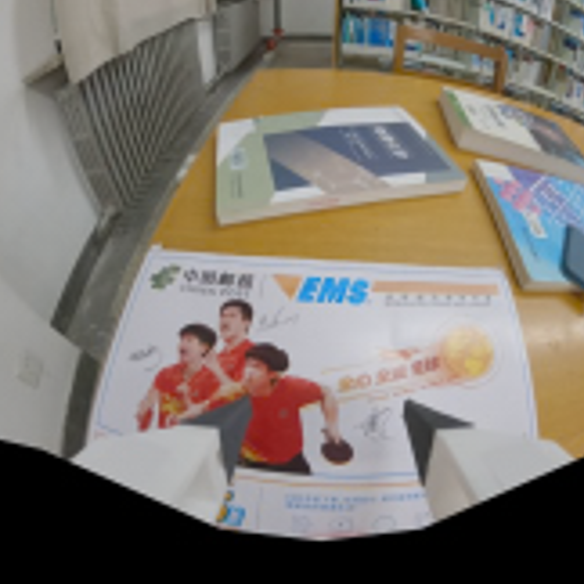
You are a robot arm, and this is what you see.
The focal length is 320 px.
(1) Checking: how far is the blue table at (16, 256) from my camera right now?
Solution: not in view
(2) Where in the image do you see the table, and how far from the camera (in centimeters)?
Solution: (441, 239), 26.1 centimeters
(3) How far is point (127, 174) from where the picture was taken?
Solution: roughly 126.3 centimeters
